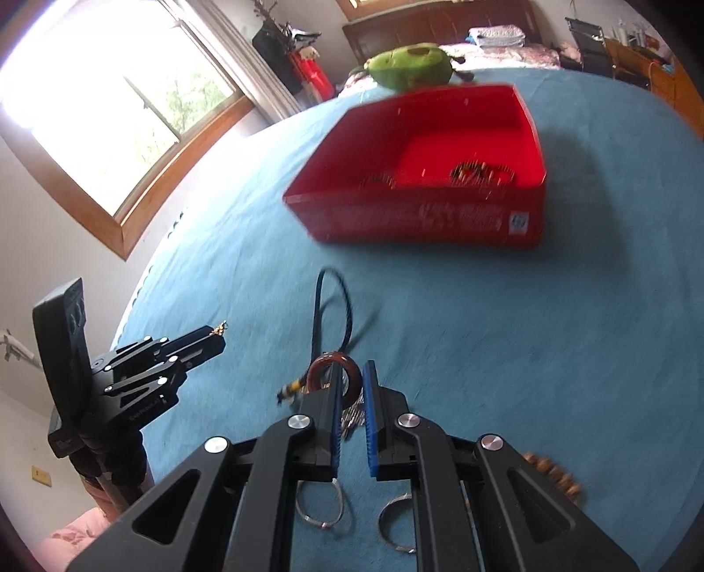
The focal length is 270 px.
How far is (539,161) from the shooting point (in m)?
0.158

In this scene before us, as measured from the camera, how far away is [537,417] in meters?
0.134

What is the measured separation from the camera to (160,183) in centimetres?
115.9

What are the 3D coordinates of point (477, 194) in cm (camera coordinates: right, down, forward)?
(9.0, -7.6, 16.9)

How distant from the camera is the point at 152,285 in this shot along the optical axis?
0.539m

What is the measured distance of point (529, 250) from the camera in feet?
0.620

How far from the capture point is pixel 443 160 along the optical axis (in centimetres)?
28.9

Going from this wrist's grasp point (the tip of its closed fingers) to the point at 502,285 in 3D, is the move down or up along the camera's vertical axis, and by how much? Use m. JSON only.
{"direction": "up", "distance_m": 0.048}

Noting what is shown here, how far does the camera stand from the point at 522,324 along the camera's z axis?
0.551 ft

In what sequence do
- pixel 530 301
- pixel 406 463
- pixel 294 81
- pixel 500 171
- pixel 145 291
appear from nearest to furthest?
1. pixel 406 463
2. pixel 530 301
3. pixel 500 171
4. pixel 145 291
5. pixel 294 81

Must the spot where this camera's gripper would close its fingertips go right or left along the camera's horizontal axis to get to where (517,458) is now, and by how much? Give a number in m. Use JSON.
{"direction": "right", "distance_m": 0.043}

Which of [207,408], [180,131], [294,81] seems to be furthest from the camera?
[294,81]

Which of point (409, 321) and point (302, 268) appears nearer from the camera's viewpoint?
point (409, 321)

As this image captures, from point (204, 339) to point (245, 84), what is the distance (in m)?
2.124

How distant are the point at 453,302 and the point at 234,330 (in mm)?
243

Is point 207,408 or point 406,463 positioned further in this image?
point 207,408

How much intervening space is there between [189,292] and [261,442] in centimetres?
42.9

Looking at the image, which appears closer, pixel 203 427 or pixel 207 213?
pixel 203 427

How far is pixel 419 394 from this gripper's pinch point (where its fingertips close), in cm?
7.6

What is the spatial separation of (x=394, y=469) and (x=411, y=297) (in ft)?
0.551

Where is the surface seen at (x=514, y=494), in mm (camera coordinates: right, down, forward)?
(38, 45, 42)

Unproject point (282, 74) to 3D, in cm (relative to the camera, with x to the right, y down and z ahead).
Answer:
(-57.9, -188.6, 161.2)

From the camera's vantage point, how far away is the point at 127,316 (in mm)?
563

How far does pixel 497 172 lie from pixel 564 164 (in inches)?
3.49

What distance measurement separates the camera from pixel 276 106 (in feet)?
5.275

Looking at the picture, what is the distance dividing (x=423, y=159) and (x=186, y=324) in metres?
0.414

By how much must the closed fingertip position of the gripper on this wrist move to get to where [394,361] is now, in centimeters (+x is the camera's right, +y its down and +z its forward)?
(3.1, 1.0, 7.2)
